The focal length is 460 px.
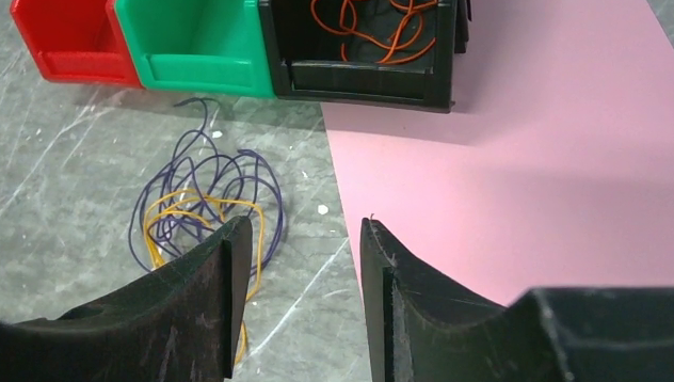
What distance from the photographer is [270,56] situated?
0.979 ft

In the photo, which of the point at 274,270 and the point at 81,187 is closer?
the point at 274,270

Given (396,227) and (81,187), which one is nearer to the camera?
(396,227)

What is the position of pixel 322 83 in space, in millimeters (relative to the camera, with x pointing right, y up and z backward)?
(-10, 71, -303)

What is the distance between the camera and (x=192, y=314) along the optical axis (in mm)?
84

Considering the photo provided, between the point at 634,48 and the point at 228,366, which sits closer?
the point at 228,366

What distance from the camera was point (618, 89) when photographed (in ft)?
0.918

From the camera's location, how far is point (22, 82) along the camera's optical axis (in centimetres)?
46.1

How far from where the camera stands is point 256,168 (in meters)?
0.330

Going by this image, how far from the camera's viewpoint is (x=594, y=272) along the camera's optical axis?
0.855 ft

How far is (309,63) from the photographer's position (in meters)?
0.297

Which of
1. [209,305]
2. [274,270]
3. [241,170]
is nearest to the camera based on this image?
[209,305]

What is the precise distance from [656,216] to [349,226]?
0.176 meters

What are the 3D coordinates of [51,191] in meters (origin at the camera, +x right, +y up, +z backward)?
(-0.259, 0.000, -0.409)

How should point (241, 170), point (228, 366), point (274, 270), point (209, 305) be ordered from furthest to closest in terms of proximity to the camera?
point (241, 170) → point (274, 270) → point (228, 366) → point (209, 305)

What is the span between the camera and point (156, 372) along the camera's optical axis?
0.066 metres

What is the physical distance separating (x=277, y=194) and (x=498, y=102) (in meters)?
0.163

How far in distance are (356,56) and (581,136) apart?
0.521ft

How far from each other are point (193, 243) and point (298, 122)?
12.1 cm

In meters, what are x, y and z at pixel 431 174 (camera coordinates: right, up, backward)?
(0.061, 0.011, -0.303)

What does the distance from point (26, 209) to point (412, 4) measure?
1.250 ft

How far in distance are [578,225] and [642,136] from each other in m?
0.064

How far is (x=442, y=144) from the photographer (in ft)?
1.002
